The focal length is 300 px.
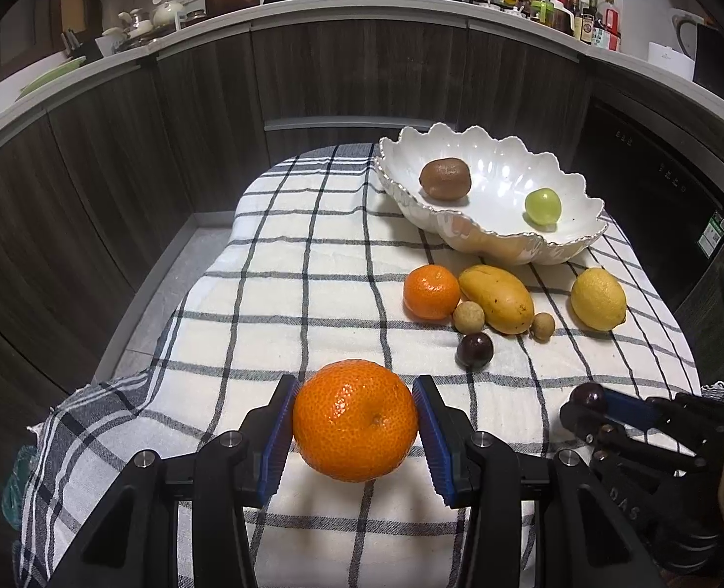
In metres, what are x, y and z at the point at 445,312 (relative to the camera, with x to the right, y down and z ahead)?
(0.064, 0.014, 0.227)

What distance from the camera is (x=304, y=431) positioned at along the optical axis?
0.09 m

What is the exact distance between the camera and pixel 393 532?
0.14m

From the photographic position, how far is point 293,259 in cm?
29.1

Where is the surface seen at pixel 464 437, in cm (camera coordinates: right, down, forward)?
(2.9, 4.0, 7.6)

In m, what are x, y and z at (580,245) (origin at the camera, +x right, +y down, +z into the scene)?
(0.197, -0.046, 0.219)

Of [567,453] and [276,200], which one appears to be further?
[276,200]

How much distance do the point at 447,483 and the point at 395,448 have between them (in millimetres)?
30

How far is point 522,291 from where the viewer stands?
220mm

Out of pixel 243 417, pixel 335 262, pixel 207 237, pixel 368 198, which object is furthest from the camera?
pixel 207 237

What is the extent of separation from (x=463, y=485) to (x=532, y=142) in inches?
39.72

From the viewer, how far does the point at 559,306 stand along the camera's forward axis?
0.26 metres

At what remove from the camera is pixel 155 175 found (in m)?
0.80

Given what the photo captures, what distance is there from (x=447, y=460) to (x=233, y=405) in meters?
0.17

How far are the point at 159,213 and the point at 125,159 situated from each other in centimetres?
26.2

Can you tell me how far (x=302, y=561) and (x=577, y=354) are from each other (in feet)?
0.87

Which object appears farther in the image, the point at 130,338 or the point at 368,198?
the point at 130,338

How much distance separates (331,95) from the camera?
73.2 centimetres

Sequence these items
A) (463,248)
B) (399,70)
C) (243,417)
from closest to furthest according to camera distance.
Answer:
(243,417) → (463,248) → (399,70)

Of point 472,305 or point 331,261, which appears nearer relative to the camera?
point 472,305

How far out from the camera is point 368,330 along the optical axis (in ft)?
0.77

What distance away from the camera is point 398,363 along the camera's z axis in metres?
0.21
